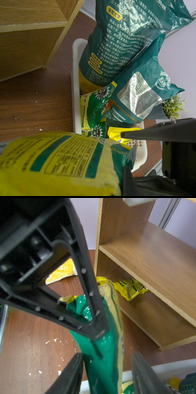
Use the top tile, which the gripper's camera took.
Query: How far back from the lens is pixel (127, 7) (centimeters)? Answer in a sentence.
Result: Pixel (127, 7) sits 19.3 cm from the camera.
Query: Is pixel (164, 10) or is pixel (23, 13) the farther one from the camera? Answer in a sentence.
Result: Of pixel (164, 10) and pixel (23, 13), the one farther from the camera is pixel (164, 10).
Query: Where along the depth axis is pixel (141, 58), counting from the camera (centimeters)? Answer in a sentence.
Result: The distance from the camera to pixel (141, 58) comes out to 24.7 cm.
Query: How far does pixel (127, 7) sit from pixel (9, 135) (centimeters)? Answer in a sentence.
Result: Taking depth into account, pixel (9, 135) and pixel (127, 7) are 33.5 cm apart.
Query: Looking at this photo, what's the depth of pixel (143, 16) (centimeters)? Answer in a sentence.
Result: In this image, the depth of pixel (143, 16) is roughly 20.5 cm.
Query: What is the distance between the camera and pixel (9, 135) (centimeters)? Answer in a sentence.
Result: Measured from the camera, pixel (9, 135) is 26.9 cm away.
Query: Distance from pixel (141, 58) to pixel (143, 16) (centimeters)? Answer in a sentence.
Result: The real-world distance between pixel (143, 16) and pixel (141, 58) is approximately 7.5 cm.
